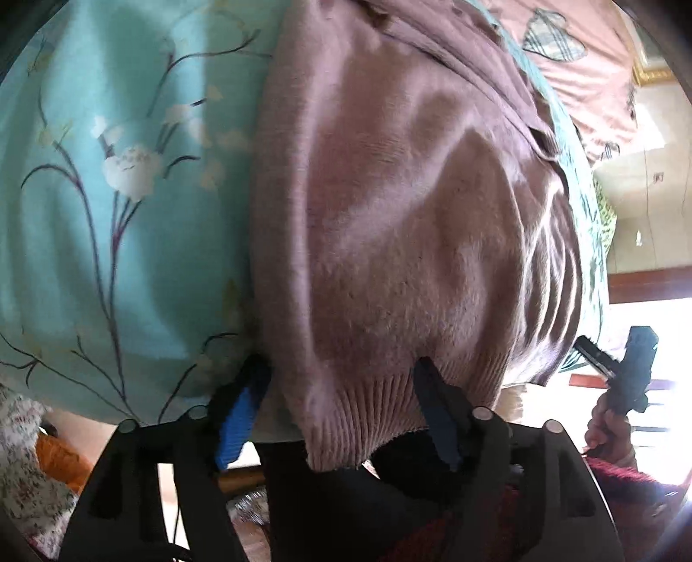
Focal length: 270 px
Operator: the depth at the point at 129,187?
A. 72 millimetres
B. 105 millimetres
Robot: A
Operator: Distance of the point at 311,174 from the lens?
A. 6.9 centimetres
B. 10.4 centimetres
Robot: B
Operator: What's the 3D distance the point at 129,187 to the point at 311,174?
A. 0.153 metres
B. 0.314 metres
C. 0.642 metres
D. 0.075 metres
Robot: D
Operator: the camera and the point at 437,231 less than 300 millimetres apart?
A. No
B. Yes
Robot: B
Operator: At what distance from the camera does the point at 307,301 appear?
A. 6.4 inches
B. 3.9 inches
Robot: B
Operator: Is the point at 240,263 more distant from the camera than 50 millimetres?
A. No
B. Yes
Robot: B
